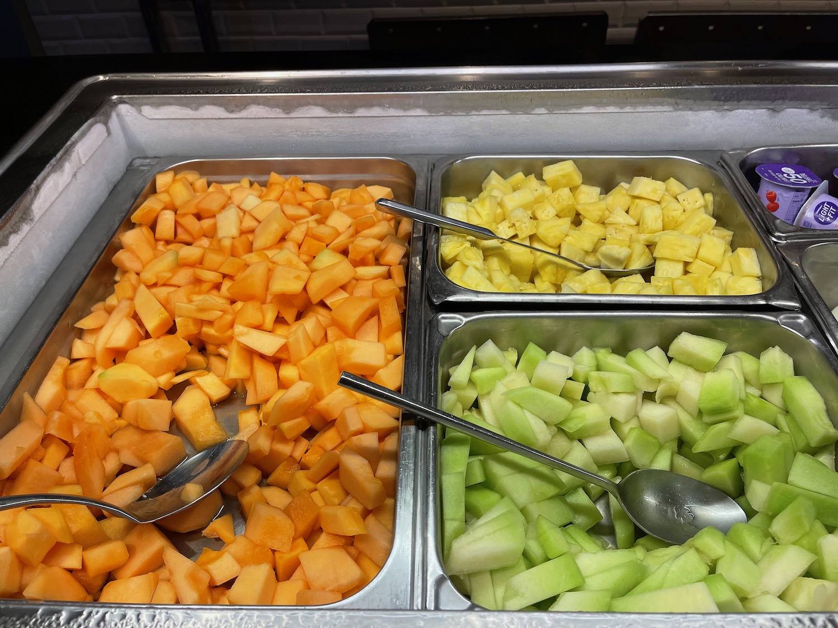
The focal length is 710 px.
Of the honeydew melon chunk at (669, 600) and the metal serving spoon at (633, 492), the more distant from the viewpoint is the metal serving spoon.
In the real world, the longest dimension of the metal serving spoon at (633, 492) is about 312 mm.
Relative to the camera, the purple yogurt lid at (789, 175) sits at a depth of 706 mm.
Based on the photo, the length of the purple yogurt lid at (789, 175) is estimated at 64 mm.
